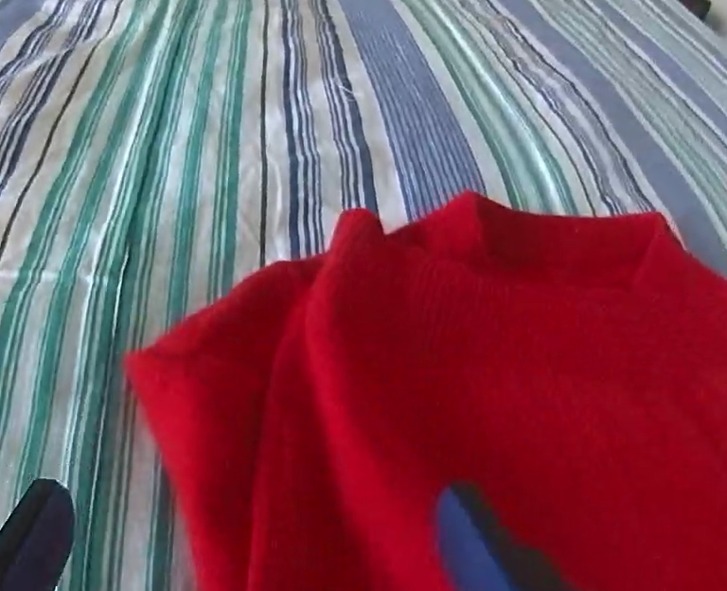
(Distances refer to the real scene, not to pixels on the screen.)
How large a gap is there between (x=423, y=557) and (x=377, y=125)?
26.4cm

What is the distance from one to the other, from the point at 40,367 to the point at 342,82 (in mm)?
276

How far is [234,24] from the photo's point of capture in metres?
0.42

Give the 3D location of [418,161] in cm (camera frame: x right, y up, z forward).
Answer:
(3.4, 7.8, 33.9)

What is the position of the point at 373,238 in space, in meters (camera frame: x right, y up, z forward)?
(0.004, 0.024, 0.250)

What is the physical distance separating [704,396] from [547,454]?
0.12 meters

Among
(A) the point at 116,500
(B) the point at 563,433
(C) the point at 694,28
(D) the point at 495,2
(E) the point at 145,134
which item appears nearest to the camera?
(A) the point at 116,500

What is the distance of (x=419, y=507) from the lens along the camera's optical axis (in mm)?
174

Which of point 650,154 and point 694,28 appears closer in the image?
point 650,154

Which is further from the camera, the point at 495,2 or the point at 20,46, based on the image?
the point at 495,2

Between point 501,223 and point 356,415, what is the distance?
14.5 centimetres

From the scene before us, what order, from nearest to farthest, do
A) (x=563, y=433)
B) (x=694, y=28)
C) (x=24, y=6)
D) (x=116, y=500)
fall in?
(x=116, y=500) → (x=563, y=433) → (x=24, y=6) → (x=694, y=28)

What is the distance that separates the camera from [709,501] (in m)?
0.20

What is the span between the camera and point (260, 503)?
17.0cm

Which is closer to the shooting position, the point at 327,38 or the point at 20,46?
the point at 20,46

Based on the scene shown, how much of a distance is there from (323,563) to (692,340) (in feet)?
0.78

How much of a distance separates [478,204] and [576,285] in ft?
0.22

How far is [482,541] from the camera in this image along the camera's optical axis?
0.09 meters

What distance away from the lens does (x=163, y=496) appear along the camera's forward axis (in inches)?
7.18

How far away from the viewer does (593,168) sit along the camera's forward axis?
0.38 metres

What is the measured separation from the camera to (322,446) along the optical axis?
0.19m

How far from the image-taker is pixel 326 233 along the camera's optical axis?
0.28 meters

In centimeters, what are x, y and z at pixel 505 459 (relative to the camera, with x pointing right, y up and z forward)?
(5.2, -5.7, 20.1)
